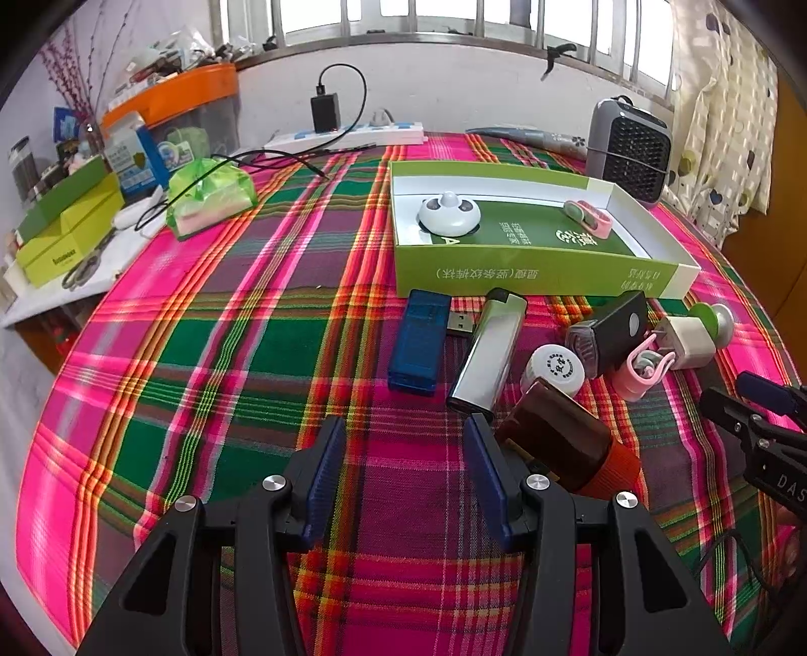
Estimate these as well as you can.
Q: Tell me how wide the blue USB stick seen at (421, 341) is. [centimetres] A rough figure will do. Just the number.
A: 2
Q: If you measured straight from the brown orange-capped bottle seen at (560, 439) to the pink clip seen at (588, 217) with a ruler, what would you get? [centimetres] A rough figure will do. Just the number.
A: 23
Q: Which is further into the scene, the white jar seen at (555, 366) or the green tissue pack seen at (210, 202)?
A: green tissue pack
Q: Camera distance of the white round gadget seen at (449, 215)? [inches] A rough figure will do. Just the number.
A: 8
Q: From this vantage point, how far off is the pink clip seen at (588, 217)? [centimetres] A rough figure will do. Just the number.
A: 22
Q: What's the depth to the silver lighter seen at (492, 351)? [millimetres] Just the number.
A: 140
